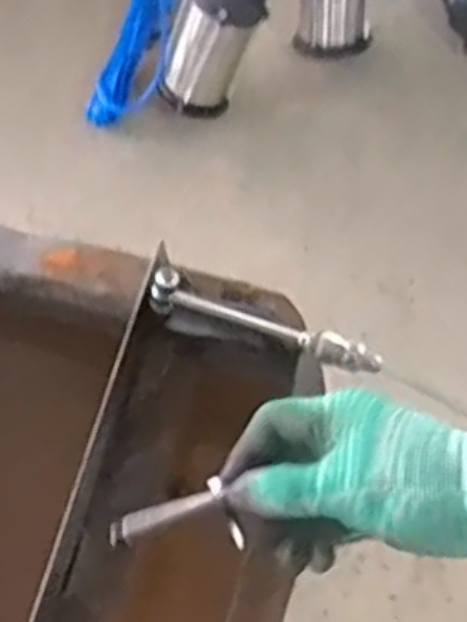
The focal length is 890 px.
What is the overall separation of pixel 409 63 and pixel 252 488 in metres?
1.35

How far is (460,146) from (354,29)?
0.892 ft

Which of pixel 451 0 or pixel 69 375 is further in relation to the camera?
pixel 451 0

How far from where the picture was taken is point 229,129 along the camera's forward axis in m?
1.66

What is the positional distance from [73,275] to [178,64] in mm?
971

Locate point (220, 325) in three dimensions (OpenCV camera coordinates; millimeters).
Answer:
(-10, 12, 652)

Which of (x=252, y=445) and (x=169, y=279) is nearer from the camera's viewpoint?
(x=252, y=445)

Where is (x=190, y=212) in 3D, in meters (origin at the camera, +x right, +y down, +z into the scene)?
(-0.079, -0.170, 1.619)

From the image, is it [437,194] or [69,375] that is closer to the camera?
[69,375]

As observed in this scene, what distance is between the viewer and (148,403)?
67.4cm

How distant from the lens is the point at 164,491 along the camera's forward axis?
31.78 inches

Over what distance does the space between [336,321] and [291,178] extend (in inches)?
10.35

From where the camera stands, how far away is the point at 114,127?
164.3 centimetres

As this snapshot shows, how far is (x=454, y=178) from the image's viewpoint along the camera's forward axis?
5.418ft

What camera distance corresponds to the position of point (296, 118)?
1646 millimetres

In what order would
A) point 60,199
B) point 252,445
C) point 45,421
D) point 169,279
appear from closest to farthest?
point 252,445 < point 169,279 < point 45,421 < point 60,199

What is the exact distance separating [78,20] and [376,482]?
1517 millimetres

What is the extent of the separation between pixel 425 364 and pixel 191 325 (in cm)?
98.9

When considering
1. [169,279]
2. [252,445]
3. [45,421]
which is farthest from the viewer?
[45,421]

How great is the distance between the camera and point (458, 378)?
5.117 ft

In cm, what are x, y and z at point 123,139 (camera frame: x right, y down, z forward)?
(-20.0, -30.2, 164.1)

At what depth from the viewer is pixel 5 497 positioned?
2.685ft

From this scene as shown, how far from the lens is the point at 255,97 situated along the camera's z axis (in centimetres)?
168.7
